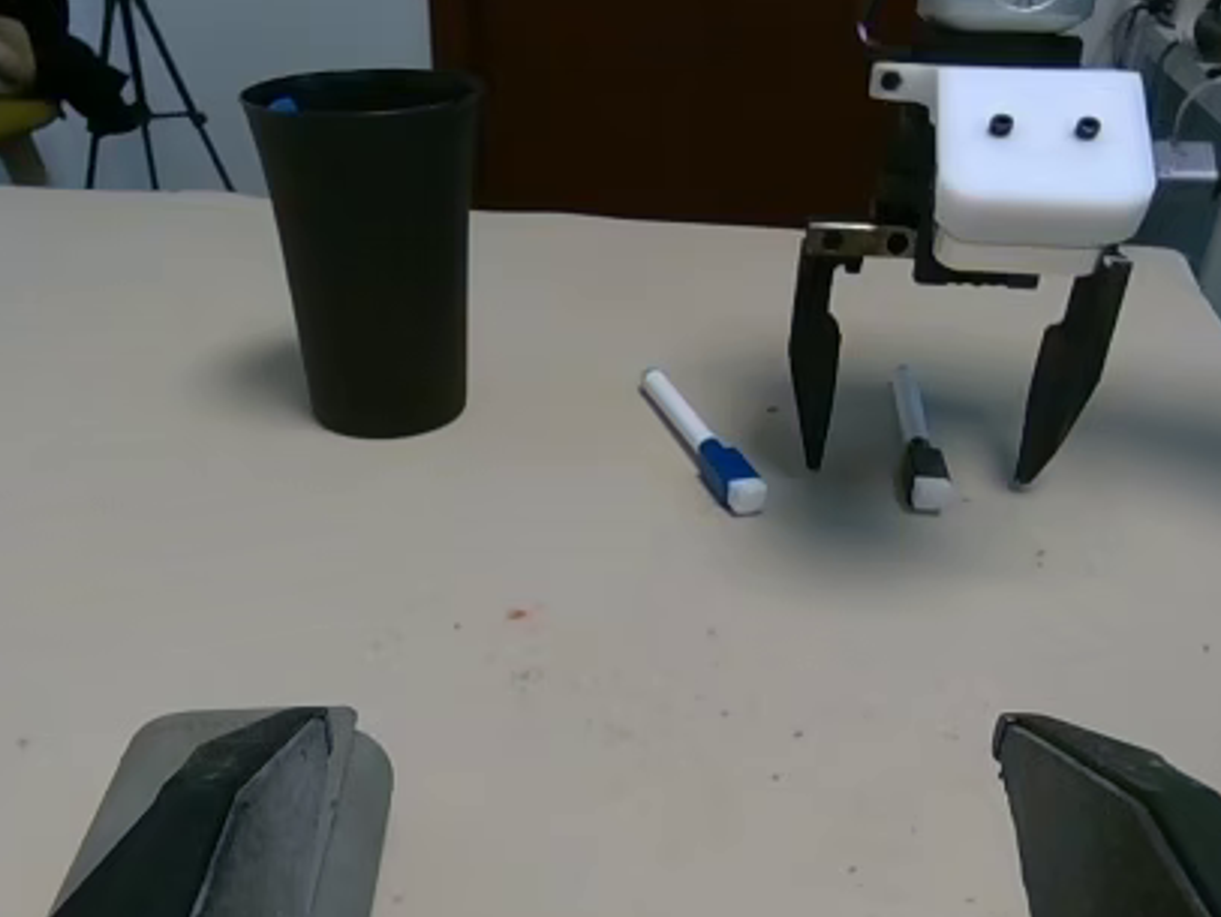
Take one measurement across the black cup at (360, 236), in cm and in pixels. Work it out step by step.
Actual size ≈ 13.2 cm
Endpoints: (360, 73), (360, 434)
Size in pixels = 434 − 73 = 361 px
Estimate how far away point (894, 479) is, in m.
0.405
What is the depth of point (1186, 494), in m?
0.393
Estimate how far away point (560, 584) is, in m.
0.351
